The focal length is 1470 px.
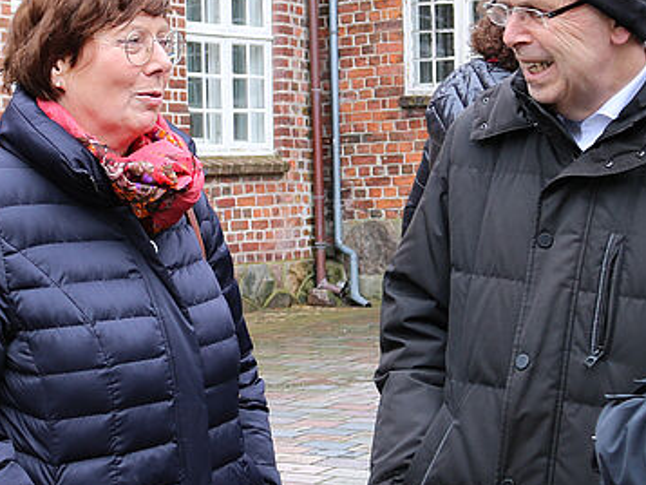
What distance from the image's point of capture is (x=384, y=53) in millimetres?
14453

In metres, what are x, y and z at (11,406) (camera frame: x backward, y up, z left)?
(-2.73, -0.30, 0.56)

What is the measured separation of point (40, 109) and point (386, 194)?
11.6 meters

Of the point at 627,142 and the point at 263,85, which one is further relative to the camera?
the point at 263,85

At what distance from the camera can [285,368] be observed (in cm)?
1052

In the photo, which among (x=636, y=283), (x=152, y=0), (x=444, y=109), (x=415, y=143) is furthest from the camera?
(x=415, y=143)

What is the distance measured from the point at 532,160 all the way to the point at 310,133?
39.8 ft

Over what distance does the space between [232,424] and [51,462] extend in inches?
17.9

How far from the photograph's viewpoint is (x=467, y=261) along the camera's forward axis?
2743mm

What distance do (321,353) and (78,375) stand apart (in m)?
8.55

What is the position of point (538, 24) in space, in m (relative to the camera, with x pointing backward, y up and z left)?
(-2.66, 0.40, -0.39)

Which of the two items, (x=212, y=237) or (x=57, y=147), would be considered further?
(x=212, y=237)

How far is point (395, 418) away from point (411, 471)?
0.40ft

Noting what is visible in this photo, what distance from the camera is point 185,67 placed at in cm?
1352

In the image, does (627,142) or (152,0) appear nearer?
(627,142)

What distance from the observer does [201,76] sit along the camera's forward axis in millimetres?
13875

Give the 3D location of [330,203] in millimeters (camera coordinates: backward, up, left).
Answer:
(-14728, 389, -76)

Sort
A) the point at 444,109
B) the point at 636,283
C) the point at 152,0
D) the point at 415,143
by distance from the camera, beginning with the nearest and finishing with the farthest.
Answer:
the point at 636,283, the point at 152,0, the point at 444,109, the point at 415,143

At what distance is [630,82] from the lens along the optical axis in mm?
2690

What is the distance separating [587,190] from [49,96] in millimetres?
1101

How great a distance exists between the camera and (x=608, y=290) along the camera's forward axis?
2.48 m

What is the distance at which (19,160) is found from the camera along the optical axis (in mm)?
2860

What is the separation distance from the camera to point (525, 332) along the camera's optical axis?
255cm
